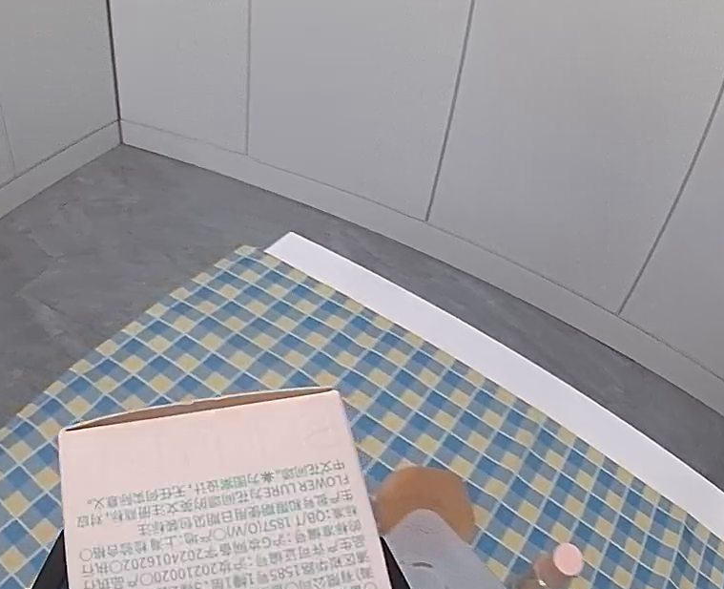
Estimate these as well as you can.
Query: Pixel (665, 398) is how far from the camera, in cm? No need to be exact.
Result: 119 cm.
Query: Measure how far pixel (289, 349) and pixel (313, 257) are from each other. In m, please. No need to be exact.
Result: 0.12 m.
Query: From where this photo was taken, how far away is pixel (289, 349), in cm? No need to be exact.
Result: 45 cm.
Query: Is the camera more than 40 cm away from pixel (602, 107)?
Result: Yes.
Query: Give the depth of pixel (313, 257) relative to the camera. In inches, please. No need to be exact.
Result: 21 in.
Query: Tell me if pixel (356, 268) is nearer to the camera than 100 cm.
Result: Yes.
